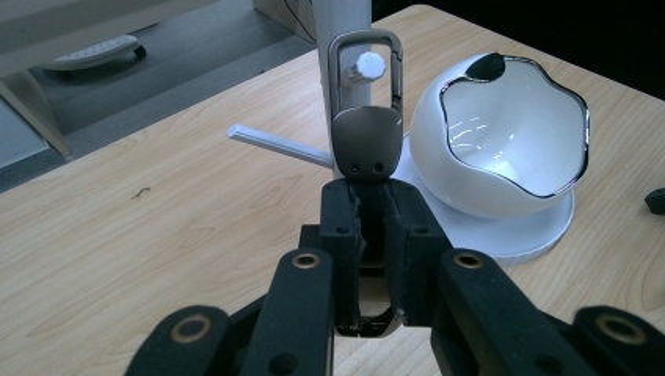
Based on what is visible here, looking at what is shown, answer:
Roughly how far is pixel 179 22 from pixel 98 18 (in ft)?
3.004

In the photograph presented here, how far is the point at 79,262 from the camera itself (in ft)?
0.989

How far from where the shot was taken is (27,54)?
3.644 feet

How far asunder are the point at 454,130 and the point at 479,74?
0.074 m

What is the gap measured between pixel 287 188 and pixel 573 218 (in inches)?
10.29

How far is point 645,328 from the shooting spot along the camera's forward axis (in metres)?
0.056

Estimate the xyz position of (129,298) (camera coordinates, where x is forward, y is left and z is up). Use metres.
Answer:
(0.277, 0.167, -0.090)

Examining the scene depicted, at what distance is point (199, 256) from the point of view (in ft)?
0.976

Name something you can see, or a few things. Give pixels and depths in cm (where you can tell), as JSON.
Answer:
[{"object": "grey metal clip", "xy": [364, 118], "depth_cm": 10.3}, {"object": "small white peg", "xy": [364, 66]}]

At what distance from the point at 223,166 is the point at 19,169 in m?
1.354

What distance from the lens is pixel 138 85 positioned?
5.246 ft

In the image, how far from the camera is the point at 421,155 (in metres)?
0.266

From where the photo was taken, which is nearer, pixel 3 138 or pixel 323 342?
pixel 323 342

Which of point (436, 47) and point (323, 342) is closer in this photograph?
point (323, 342)

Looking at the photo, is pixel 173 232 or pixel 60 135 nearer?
pixel 173 232

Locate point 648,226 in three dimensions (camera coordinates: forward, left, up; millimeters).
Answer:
(289, -270, -33)

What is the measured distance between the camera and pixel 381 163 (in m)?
0.110

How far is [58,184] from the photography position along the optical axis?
1.192 feet
